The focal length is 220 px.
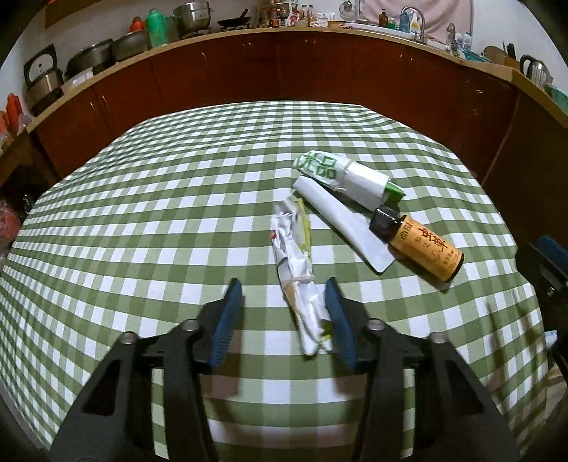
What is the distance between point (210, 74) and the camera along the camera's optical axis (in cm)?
110.2

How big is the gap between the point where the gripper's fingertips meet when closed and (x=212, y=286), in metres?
0.048

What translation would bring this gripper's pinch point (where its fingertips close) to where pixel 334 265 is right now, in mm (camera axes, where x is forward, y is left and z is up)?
(10, -33, 12)

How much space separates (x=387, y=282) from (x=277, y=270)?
7.1 cm

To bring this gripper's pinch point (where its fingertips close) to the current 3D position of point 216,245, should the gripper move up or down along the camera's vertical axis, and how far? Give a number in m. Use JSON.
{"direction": "up", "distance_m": 0.023}

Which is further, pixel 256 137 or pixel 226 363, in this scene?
pixel 256 137

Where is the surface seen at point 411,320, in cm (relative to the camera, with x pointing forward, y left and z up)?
(11.0, -7.8, -5.6)

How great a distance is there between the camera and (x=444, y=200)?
16.5cm

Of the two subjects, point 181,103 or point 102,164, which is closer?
point 102,164

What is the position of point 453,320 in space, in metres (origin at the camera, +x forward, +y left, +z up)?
(0.104, -0.112, -0.060)

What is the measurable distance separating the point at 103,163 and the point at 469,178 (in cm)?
57.3

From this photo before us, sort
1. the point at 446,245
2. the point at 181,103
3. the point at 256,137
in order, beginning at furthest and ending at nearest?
1. the point at 181,103
2. the point at 256,137
3. the point at 446,245

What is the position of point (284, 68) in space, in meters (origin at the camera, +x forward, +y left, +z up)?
(1.523, 0.001, 1.394)

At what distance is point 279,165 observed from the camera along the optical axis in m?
0.209

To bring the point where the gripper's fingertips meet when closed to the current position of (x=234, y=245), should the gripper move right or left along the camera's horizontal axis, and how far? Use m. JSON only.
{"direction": "left", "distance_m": 0.036}

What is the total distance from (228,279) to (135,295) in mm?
77

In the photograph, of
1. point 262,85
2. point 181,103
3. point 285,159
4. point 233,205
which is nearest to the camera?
point 233,205

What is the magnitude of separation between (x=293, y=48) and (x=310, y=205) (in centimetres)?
185.9

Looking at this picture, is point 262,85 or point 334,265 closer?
point 334,265

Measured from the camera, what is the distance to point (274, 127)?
0.297 metres

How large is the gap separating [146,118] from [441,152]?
130.2 centimetres

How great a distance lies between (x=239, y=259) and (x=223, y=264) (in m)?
0.012

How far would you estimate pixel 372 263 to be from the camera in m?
0.136

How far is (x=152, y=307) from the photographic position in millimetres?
125

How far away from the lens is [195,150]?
24.7cm

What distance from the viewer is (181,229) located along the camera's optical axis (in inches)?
6.56

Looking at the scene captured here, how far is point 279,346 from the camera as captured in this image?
4.33 inches
